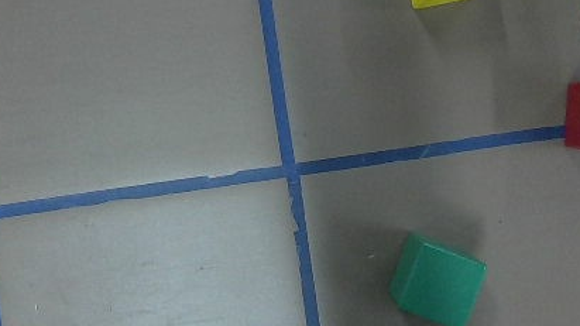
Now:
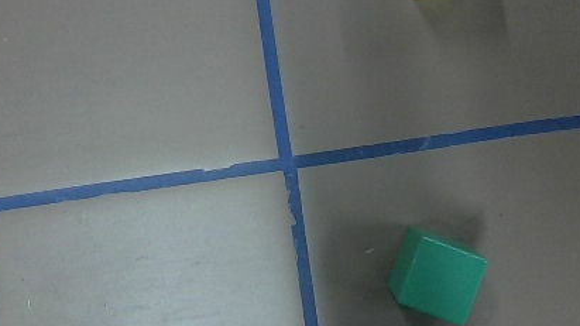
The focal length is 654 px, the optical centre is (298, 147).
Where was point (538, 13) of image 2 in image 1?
[537, 23]
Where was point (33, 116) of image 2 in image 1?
[41, 124]
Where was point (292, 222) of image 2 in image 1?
[295, 228]
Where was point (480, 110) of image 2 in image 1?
[480, 119]
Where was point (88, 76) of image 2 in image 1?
[95, 85]
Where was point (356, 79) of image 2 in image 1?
[358, 88]
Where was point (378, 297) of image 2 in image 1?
[380, 302]
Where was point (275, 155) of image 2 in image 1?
[278, 163]
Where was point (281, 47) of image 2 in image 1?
[284, 56]
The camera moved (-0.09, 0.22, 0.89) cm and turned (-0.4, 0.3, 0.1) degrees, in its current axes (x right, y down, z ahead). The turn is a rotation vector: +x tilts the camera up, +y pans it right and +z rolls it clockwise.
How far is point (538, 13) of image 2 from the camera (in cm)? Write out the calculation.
Match in image 1: (537, 23)
Lens distortion: small
Without the rotation = (537, 23) rotated by (0.4, -0.3, -0.1) degrees = (533, 18)
Parallax in x = 533 - 538 = -5 px, too small to triangulate
Estimated depth ~ 48.8 cm
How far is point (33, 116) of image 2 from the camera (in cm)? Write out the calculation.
Match in image 1: (41, 124)
Lens distortion: small
Without the rotation = (41, 124) rotated by (0.4, -0.3, -0.1) degrees = (37, 120)
Parallax in x = 37 - 33 = 4 px, too small to triangulate
Estimated depth ~ 48.4 cm
